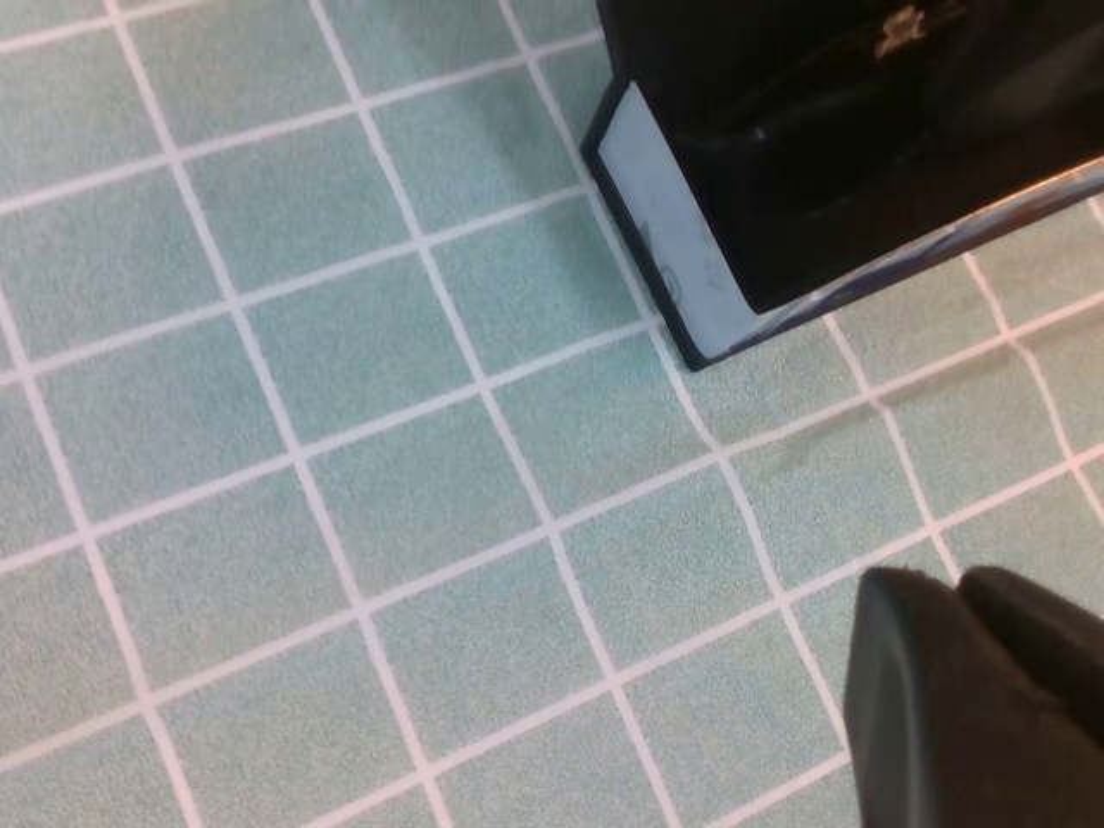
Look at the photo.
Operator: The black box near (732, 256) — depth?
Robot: approx. 0.240 m
